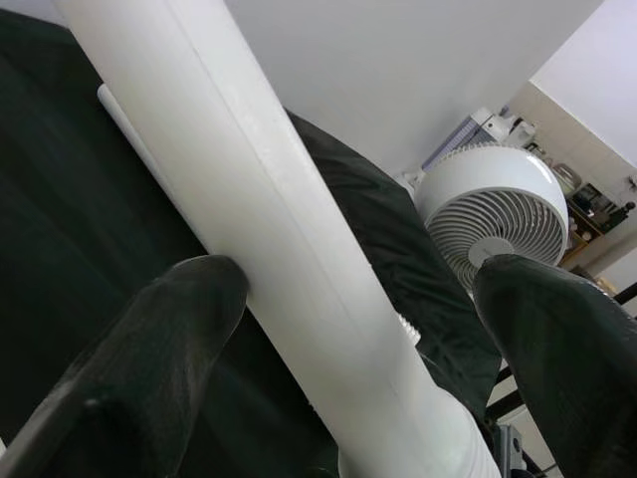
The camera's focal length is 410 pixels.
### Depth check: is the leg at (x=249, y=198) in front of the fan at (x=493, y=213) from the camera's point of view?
yes

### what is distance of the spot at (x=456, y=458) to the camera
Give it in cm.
11.6 cm.

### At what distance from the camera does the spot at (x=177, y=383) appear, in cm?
Close to 6.3 cm.

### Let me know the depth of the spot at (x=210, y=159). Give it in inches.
I'd say 3.4 in.

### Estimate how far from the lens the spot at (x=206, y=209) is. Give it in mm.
Approximately 91 mm.

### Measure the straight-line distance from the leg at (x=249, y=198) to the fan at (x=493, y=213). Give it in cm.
Somewhere around 68.3 cm.

